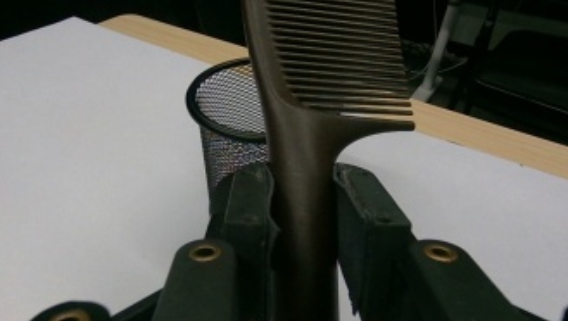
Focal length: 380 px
- Give me the range from the camera to the spot at x=292, y=297. Answer in centimeters.
- ~8.2cm
- Am I right that the spot at x=494, y=147 is closer to the camera than the spot at x=448, y=188, or not?
- No
- is the spot at x=213, y=6 further away than 400cm from cam
- No
- Of the spot at x=294, y=282 and the spot at x=50, y=276, which is a longer way from the camera?
- The spot at x=50, y=276
- Please tell me the depth of the spot at x=182, y=54 as seen from the camera. Answer in centimeters.
- ~51.6cm
